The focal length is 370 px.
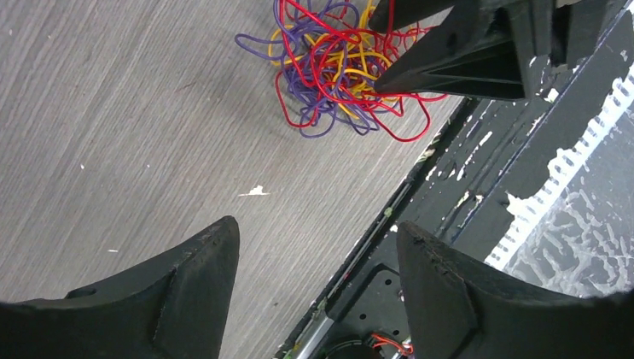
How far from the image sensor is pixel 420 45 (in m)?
0.171

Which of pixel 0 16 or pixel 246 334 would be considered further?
pixel 246 334

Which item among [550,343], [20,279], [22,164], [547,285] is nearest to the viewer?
[550,343]

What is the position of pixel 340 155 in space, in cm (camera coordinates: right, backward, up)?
(1.9, -30.0, 2.0)

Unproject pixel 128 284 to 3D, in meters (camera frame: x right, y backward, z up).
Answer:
(-0.041, -0.080, -0.023)

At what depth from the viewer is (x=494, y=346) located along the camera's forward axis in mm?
65

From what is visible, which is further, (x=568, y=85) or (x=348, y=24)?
(x=568, y=85)

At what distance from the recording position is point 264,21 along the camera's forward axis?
0.863ft

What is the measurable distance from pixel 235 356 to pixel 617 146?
1.328ft

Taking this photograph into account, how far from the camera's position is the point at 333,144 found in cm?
29.7

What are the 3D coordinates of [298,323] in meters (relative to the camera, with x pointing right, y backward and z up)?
(-0.017, -0.339, -0.132)

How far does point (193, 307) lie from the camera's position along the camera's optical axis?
0.321 feet

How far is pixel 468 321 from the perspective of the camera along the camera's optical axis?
77mm

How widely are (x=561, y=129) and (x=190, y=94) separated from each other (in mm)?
315

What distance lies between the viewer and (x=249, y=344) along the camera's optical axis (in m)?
0.336

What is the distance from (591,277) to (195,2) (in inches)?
17.70

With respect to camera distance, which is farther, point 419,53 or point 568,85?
point 568,85

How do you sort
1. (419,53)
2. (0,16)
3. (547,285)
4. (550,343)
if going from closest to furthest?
(550,343) < (419,53) < (0,16) < (547,285)

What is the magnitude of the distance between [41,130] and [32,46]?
56 mm

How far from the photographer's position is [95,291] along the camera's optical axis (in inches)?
2.97

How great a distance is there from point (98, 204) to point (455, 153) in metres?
0.290

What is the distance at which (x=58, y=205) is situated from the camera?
0.275 meters

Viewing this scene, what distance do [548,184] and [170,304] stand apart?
1.168 feet
